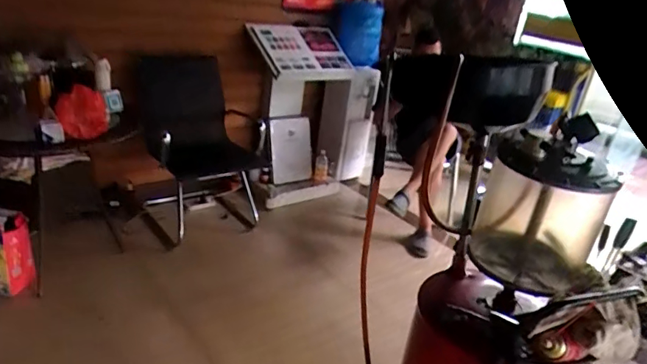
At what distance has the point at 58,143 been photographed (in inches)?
60.77

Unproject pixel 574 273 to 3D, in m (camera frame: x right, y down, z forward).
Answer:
(0.565, 0.206, 1.075)

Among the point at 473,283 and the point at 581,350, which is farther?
the point at 473,283

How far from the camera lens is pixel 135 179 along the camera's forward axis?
2576 mm

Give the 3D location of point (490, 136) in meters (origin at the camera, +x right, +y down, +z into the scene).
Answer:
(0.436, -0.120, 1.246)

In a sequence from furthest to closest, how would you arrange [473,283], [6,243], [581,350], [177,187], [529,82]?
[177,187] → [6,243] → [473,283] → [529,82] → [581,350]

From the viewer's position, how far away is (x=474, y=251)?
3.815ft

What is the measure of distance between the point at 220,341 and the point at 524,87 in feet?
4.724

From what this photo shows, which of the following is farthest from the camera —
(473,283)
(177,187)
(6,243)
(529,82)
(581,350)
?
(177,187)

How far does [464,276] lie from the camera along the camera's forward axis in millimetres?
1321

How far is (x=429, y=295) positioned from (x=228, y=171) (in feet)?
4.979

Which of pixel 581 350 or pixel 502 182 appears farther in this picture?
pixel 502 182

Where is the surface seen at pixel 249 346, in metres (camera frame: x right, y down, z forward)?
(-0.297, 0.659, 1.919)

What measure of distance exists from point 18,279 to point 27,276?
33 mm

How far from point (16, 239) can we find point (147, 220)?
0.769 m

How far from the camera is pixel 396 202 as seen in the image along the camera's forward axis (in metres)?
2.952

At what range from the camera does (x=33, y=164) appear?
161.3 centimetres

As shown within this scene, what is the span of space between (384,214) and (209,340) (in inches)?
55.87

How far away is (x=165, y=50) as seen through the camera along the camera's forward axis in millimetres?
1896

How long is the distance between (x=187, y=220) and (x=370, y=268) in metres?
1.101

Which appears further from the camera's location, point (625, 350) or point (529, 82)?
point (529, 82)

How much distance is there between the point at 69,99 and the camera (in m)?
1.542

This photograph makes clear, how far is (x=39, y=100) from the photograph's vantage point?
5.100 feet
